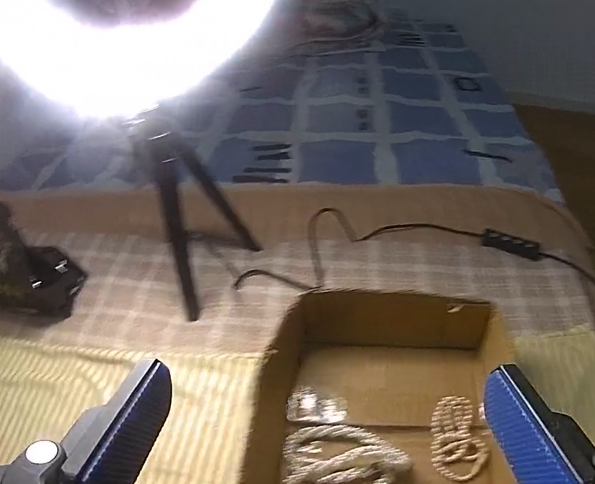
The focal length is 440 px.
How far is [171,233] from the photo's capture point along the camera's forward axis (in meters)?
0.404

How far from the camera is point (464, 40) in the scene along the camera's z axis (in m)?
1.136

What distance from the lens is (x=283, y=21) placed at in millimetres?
991

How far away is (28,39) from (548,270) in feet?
1.801

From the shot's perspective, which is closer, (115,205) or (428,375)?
(428,375)

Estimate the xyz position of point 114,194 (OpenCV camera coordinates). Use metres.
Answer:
(-0.265, -0.067, 0.598)

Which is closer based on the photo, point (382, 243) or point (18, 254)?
point (18, 254)

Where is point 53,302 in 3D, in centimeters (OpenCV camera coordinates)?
(-26.1, 6.4, 41.7)

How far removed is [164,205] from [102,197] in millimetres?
262

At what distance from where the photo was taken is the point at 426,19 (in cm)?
134.3

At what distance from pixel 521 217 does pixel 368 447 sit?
35.5 centimetres

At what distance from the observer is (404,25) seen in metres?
1.267

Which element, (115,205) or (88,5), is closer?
(88,5)

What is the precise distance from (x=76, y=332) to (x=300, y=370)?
24.0 centimetres

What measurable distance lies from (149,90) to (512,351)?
13.43 inches

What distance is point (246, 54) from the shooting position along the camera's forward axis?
3.463 ft

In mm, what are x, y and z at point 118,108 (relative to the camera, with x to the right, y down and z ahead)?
(-154, -113, 343)

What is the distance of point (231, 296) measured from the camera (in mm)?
439

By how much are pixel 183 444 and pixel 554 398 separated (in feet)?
1.003

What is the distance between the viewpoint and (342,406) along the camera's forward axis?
1.077ft

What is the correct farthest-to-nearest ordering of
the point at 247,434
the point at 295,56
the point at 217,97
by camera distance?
the point at 295,56, the point at 217,97, the point at 247,434

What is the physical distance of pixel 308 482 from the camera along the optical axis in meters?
0.285

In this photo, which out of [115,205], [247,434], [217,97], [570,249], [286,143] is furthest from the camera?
[217,97]
